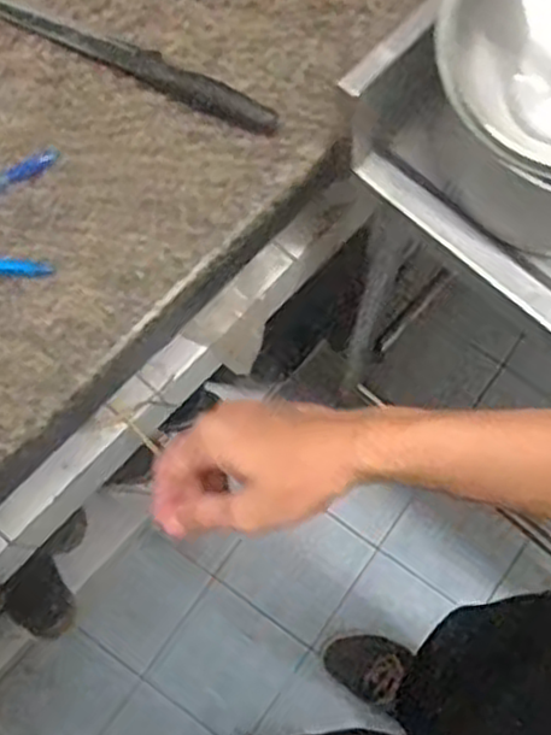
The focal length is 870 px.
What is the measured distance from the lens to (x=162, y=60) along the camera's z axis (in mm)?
731

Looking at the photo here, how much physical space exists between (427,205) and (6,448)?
1.272 feet

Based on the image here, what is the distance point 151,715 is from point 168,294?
37.47 inches

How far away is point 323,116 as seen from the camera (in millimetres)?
728

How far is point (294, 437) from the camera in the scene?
0.491 m

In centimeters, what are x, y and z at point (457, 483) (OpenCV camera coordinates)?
(10.0, 6.4, 47.7)

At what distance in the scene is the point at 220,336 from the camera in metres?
0.898

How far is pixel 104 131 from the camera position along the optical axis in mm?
731

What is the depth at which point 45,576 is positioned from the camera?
1393 mm

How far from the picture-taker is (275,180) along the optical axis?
28.42 inches

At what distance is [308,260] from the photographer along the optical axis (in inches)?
36.28

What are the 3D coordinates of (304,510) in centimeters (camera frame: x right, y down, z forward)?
(1.6, 8.0, 48.5)

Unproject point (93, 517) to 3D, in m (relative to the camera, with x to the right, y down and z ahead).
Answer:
(-0.292, 0.241, 1.405)

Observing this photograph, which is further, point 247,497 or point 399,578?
point 399,578

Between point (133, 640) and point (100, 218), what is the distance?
35.93 inches

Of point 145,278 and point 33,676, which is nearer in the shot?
point 145,278

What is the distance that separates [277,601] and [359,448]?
102.3cm

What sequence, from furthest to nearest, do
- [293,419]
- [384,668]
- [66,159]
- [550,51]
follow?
[384,668] → [66,159] → [550,51] → [293,419]

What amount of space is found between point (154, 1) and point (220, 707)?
1095 millimetres

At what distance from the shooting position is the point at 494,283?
712mm

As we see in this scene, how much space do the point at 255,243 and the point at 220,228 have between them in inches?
1.42

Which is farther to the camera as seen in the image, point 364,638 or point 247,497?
point 364,638

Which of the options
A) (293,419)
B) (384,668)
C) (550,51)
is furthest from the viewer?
(384,668)
